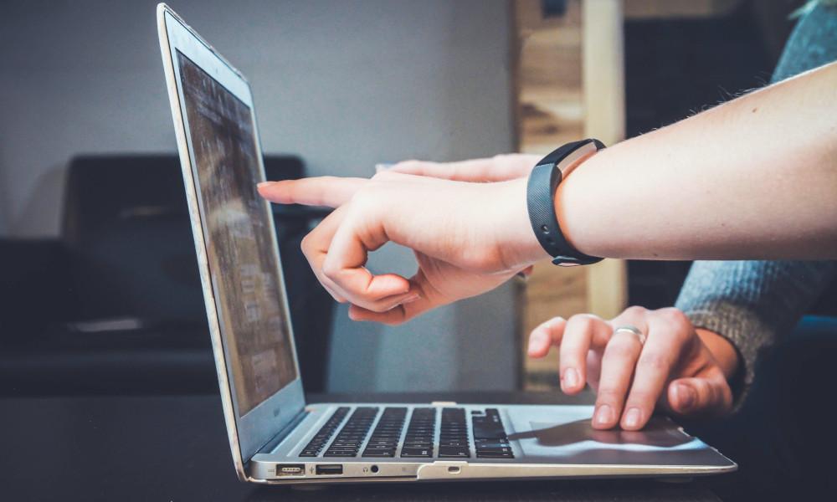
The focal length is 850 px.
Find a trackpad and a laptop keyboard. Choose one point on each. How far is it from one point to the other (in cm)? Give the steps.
Trackpad: at (586, 437), depth ~ 41.7 cm
Laptop keyboard: at (413, 437), depth ~ 41.7 cm
Offset across the image ~ 8.4 cm
Depth offset = 41.7 - 41.7 = 0.0 cm
Total distance = sqrt(offset across the image**2 + depth offset**2) = sqrt(8.4**2 + 0.0**2) = 8.4 cm
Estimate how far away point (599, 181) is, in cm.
37.9
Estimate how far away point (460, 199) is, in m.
0.40
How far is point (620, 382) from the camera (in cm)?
43.5
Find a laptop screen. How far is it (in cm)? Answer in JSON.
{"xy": [238, 238], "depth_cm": 44.6}
